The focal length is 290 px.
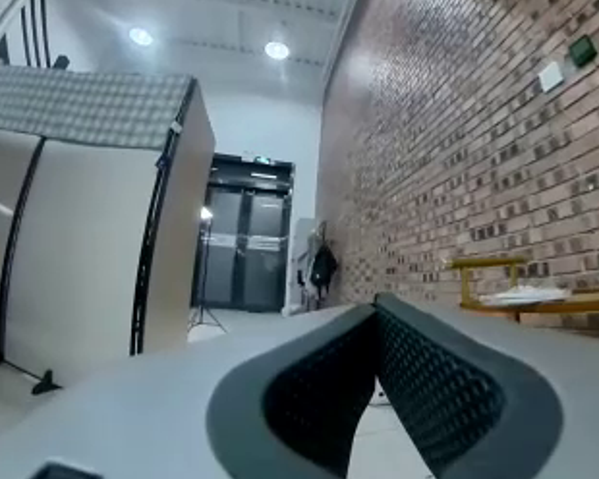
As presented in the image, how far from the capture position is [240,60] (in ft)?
20.440

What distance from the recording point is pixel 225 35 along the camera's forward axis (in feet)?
18.312

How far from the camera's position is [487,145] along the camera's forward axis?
106.0 centimetres

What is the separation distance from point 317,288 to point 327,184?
6.404 feet

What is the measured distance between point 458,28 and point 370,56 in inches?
78.52

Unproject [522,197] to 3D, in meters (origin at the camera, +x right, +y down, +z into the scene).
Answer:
(0.823, -0.114, 0.884)

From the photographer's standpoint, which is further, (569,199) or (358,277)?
(358,277)

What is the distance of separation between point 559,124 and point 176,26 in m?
7.329

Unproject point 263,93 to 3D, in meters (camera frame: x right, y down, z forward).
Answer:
(-0.943, -3.285, 6.241)

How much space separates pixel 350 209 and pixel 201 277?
3.642 meters

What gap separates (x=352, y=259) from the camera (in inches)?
124.45

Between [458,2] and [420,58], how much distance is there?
539 millimetres

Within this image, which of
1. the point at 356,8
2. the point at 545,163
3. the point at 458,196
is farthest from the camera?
the point at 356,8

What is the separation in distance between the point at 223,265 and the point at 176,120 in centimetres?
462.5

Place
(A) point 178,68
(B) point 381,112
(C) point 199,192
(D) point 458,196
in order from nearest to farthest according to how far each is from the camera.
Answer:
1. (D) point 458,196
2. (C) point 199,192
3. (B) point 381,112
4. (A) point 178,68

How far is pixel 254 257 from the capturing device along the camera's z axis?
6011mm

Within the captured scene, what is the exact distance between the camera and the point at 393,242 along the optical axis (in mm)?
2108

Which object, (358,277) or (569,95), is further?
(358,277)

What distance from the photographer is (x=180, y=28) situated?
5.407 meters

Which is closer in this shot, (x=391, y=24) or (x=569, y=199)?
(x=569, y=199)

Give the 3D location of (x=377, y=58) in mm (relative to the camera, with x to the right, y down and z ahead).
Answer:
(777, -1902, 2606)

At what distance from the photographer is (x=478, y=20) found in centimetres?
101.0

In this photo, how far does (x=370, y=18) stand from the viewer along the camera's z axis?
9.875 ft
